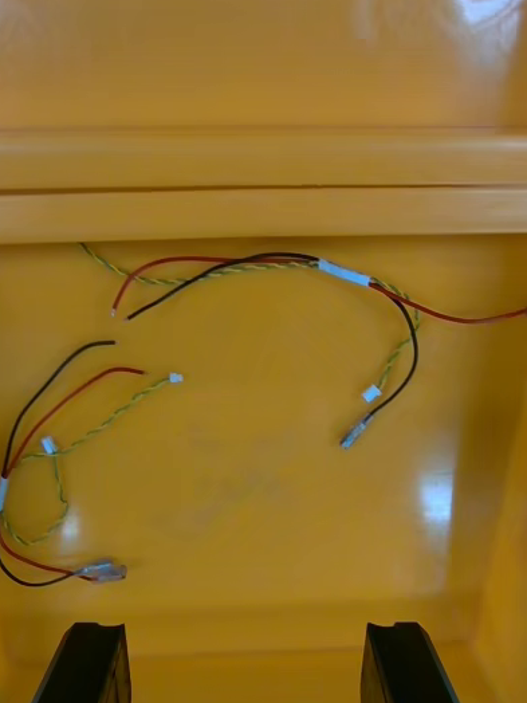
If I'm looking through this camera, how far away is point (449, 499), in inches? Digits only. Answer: 11.8
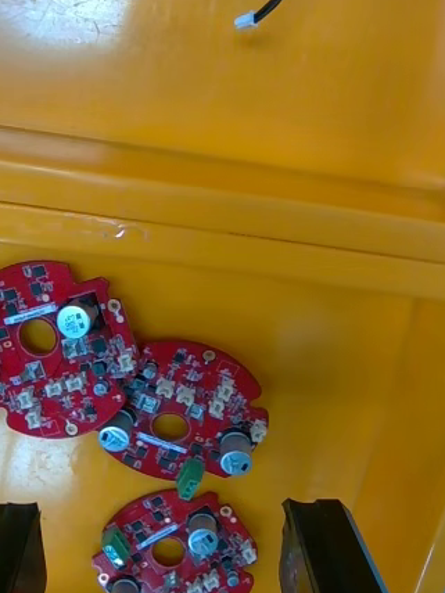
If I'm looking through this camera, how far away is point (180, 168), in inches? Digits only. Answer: 8.8
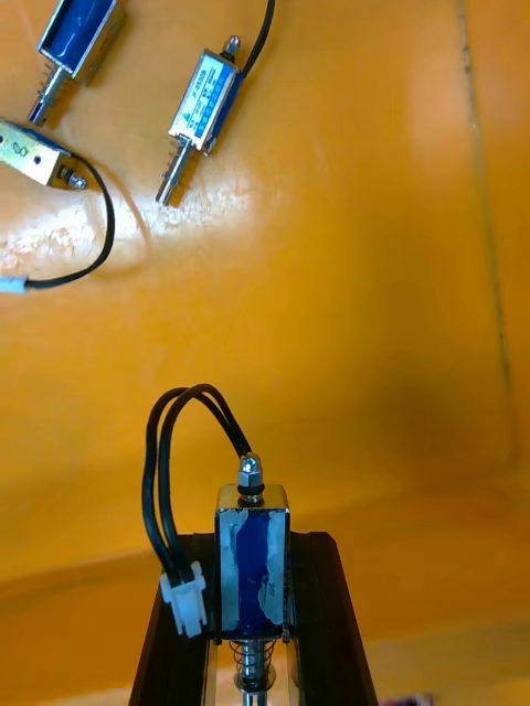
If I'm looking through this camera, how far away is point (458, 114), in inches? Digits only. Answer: 6.4
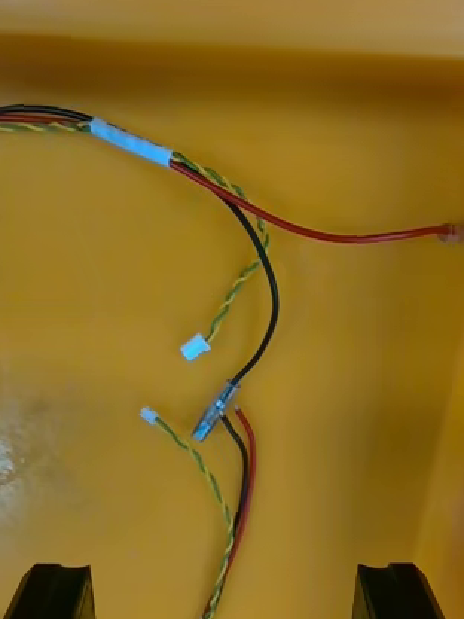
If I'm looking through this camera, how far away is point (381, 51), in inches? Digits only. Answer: 3.8
